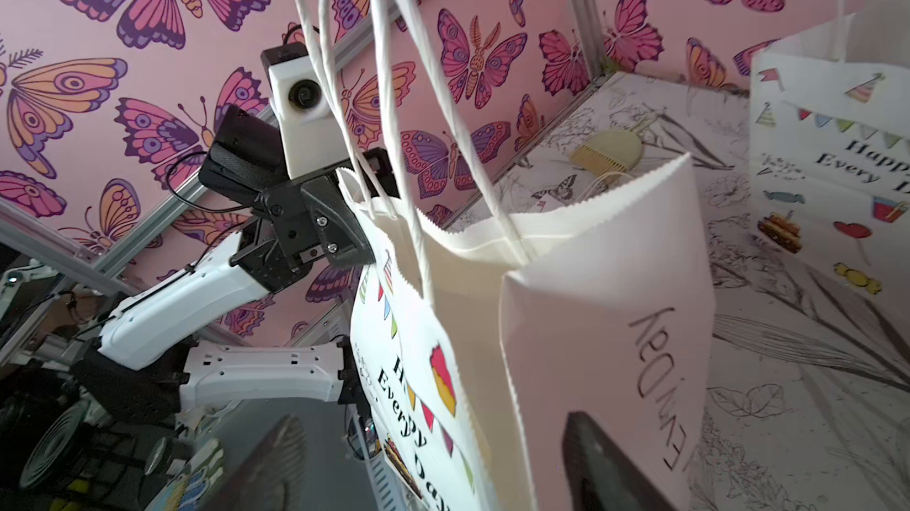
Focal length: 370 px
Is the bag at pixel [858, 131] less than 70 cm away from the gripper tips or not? Yes
